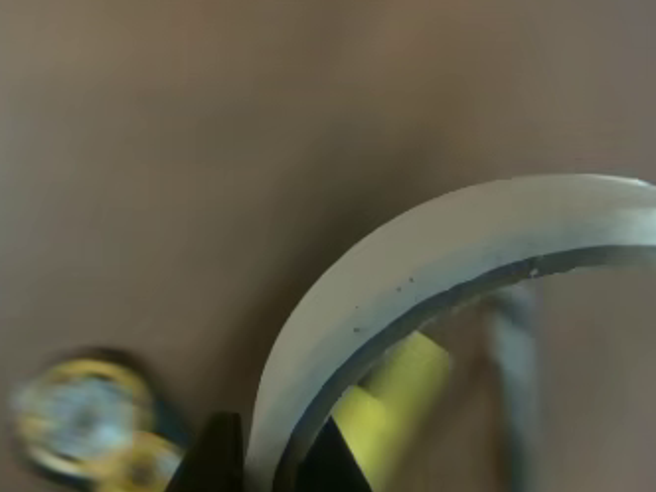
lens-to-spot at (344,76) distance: 11.1 in.
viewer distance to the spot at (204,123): 9.8 in.
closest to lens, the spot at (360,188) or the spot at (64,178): The spot at (64,178).
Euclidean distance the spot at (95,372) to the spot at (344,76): 6.3 in.
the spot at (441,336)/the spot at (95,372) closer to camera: The spot at (95,372).
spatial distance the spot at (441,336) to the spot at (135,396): 5.7 in.
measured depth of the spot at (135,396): 9.5 in.
